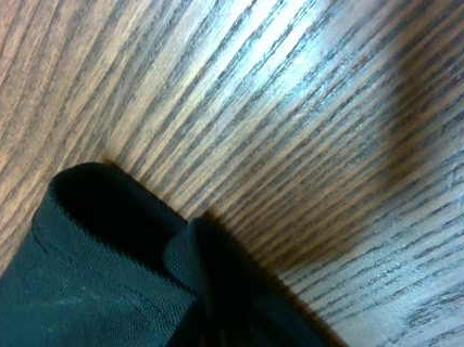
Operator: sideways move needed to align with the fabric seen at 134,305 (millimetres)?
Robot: left: 24 millimetres
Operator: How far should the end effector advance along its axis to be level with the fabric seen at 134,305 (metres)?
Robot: ~0.014 metres
